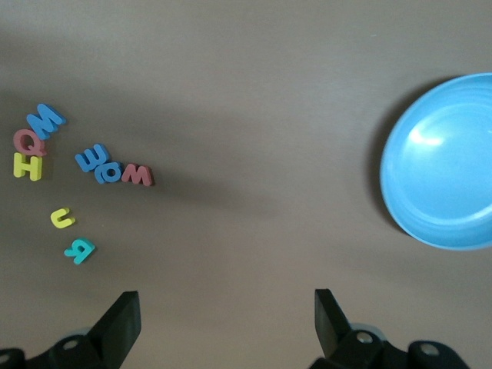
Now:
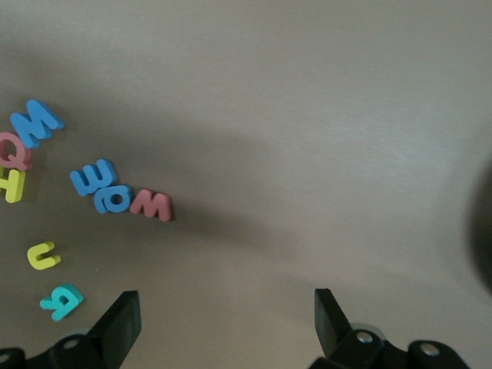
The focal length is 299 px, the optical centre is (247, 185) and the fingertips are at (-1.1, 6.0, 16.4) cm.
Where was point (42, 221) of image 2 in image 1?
[58, 193]
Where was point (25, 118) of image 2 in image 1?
[37, 117]
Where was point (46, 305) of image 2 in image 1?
[69, 253]
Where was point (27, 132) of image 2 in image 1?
[40, 128]
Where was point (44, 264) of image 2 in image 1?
[64, 224]
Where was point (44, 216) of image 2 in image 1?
[59, 189]
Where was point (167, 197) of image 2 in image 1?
[147, 168]
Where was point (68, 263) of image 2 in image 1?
[81, 222]
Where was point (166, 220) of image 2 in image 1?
[148, 185]
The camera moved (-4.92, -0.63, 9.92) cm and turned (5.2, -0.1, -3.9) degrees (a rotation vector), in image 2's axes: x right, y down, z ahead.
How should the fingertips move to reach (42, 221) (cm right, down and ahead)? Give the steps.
Match in image 1: (58, 193)
Lens distortion: small
Without the rotation = (58, 193) rotated by (-5.2, 0.1, 3.9) degrees = (57, 207)
Disparity in x = 57 - 42 = 15 px
Pixels from centre = 57 - 247 = -190 px
Depth = (focal length × move right - pixels from centre × move ahead) / disparity = (299 × (-4.92) - (-190) × 9.92) / 15 = (-1471.08 - (-1884.8)) / 15 = 413.72 / 15 = 27.6 cm
Right of the camera ≈ -19.2 cm
Down from the camera ≈ 3.3 cm
From the fingertips = (right, down, depth) - fingertips = (-19.2, 3.3, 27.6) - (-1.1, 6.0, 16.4) = (-18.1, -2.7, 11.2) cm
Between the fingers? no
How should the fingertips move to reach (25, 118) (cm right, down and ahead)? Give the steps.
Match in image 1: (37, 117)
Lens distortion: small
Without the rotation = (37, 117) rotated by (-5.2, 0.1, 3.9) degrees = (46, 131)
Disparity in x = 46 - 25 = 21 px
Pixels from centre = 46 - 247 = -201 px
Depth = (focal length × move right - pixels from centre × move ahead) / disparity = (299 × (-4.92) - (-201) × 9.92) / 21 = (-1471.08 - (-1993.92)) / 21 = 522.84 / 21 = 24.9 cm
Right of the camera ≈ -18.8 cm
Down from the camera ≈ -5.7 cm
From the fingertips = (right, down, depth) - fingertips = (-18.8, -5.7, 24.9) - (-1.1, 6.0, 16.4) = (-17.7, -11.7, 8.5) cm
Between the fingers? no
